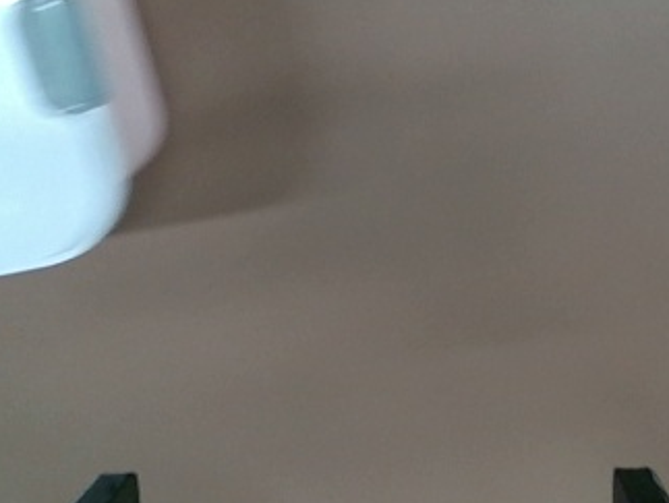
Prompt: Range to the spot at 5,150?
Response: About 48 cm.

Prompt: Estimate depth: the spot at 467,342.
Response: About 64 cm.

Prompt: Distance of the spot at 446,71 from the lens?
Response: About 57 cm.

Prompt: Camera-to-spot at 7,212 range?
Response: About 49 cm.

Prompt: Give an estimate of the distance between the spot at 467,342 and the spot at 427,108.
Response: About 19 cm.

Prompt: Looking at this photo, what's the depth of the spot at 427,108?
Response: About 58 cm.

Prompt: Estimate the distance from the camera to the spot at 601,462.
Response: About 65 cm.

